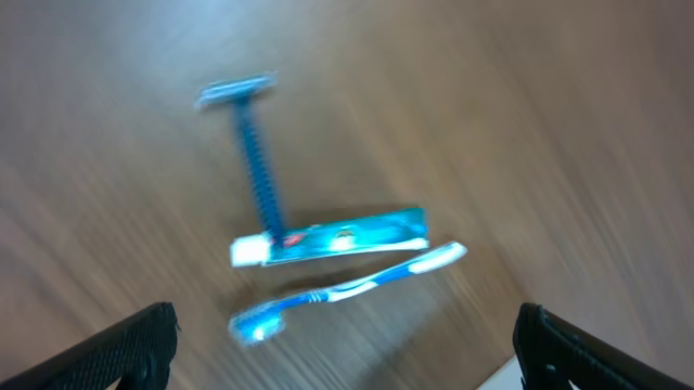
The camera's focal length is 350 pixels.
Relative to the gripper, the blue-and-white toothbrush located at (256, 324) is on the left.
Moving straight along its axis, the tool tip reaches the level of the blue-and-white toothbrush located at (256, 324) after 11cm.
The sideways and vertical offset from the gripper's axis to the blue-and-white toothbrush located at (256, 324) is 6cm left and 12cm down.
